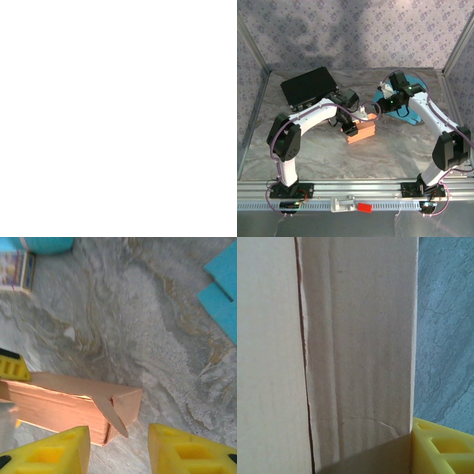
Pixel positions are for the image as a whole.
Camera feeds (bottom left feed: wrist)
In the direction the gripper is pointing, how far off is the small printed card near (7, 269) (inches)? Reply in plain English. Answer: The fingertips would draw level with the small printed card near (7, 269) after a forward move of 10.9 inches.
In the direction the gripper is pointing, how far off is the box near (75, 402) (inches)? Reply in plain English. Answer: The fingertips would draw level with the box near (75, 402) after a forward move of 2.7 inches.
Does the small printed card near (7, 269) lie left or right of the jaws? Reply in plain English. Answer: Horizontally, the small printed card near (7, 269) is offset from the gripper to the left.
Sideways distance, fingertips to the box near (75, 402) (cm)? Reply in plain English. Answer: The off-center distance of the box near (75, 402) from the gripper centerline is 3.6 centimetres to the left.
